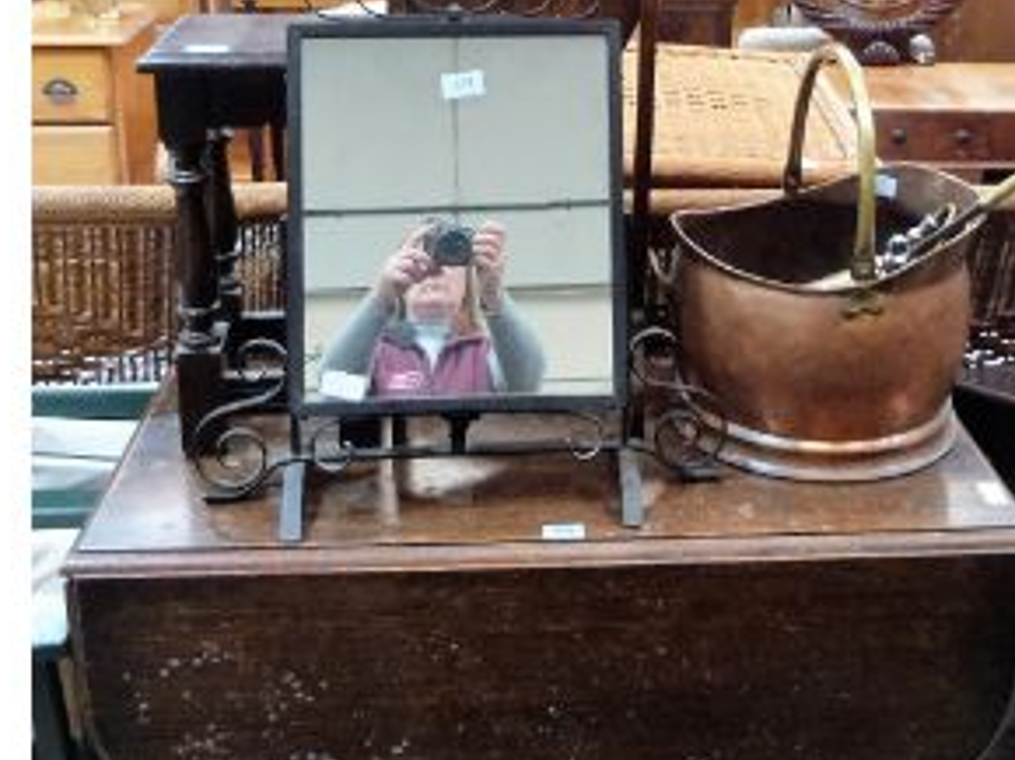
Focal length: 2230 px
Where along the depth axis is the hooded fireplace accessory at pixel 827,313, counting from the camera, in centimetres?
Approximately 222.2 cm.
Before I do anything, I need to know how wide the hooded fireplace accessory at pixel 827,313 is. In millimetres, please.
Around 325 mm across.
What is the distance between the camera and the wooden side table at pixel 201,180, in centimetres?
It's roughly 230.8 cm from the lens.
